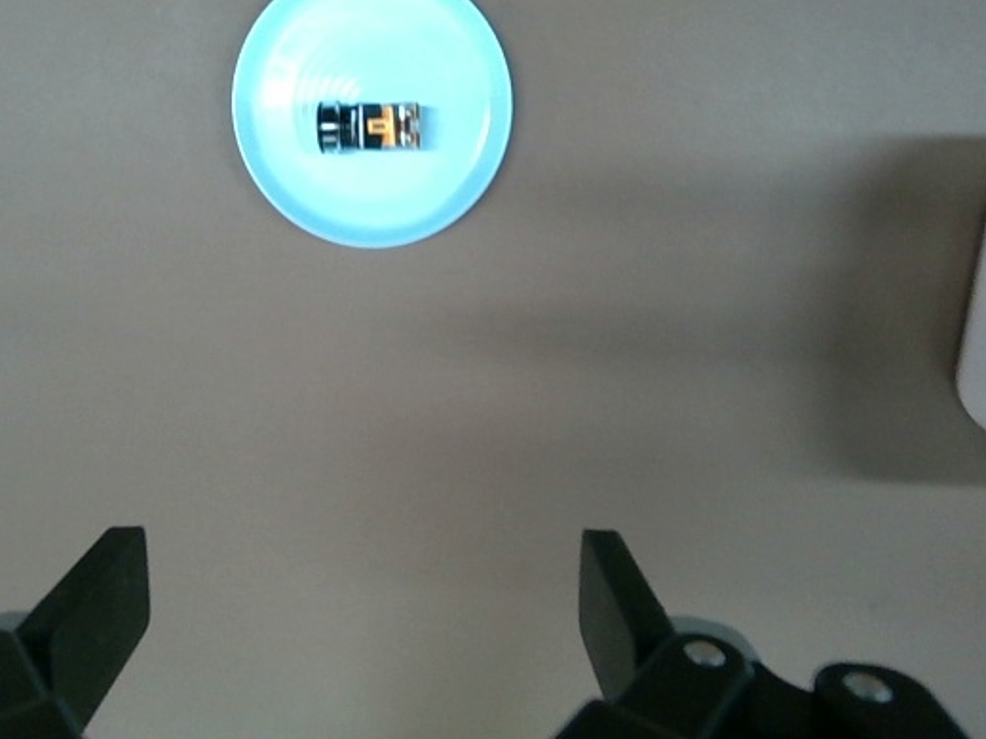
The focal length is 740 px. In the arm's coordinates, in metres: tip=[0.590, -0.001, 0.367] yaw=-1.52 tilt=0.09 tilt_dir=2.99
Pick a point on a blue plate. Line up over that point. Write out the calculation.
Blue plate: pixel (369, 31)
Going straight down, the gripper lands at: (405, 285)
Error right in the picture ≈ -0.020 m
Error up in the picture ≈ 0.173 m
Picture right, in the arm's axes = (cos(yaw), sin(yaw)) = (cos(-1.52), sin(-1.52)) = (0.051, -0.999)
Picture up, in the arm's axes = (-sin(yaw), cos(yaw)) = (0.999, 0.051)
Move = error right * picture right + error up * picture up = -0.020 * (0.051, -0.999) + 0.173 * (0.999, 0.051) = (0.172, 0.029) m
New position = tip + move = (0.590, -0.001) + (0.172, 0.029) = (0.762, 0.028) m
Length of the move = sqrt(0.172^2 + 0.029^2) = 0.174 m
Already lined up (within 0.02 m)? 0.174 >= 0.02, so no
